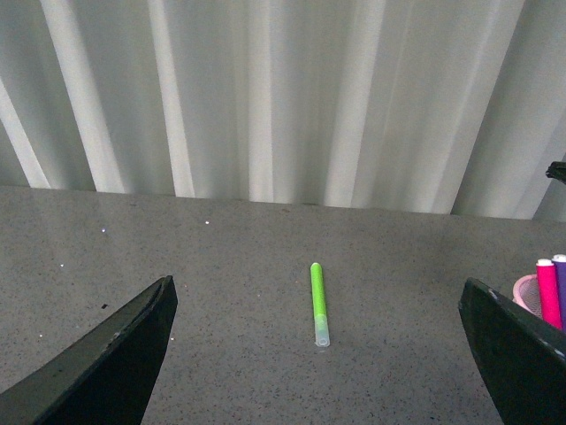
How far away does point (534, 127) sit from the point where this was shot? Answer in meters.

0.569 m

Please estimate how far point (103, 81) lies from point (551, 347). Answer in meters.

0.658 m

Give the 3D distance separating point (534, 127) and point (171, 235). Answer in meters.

0.617 m

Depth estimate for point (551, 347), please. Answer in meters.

0.070 m

